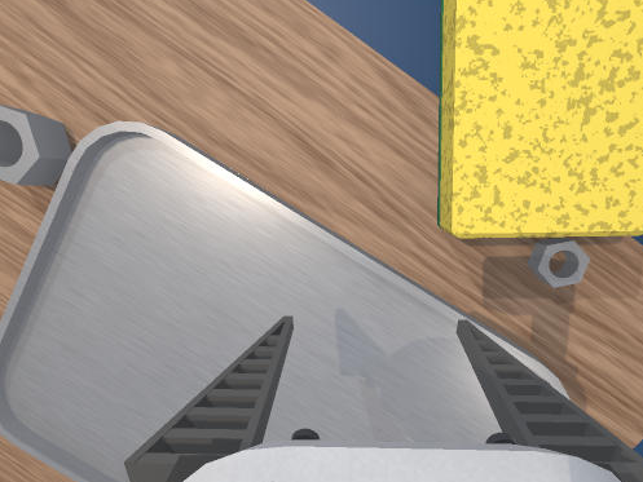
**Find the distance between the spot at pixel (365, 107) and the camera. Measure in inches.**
roughly 5.7 inches

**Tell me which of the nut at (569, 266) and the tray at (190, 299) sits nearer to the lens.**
the nut

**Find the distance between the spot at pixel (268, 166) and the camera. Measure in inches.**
roughly 6.2 inches

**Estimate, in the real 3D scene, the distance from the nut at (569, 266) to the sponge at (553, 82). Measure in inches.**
roughly 3.2 inches

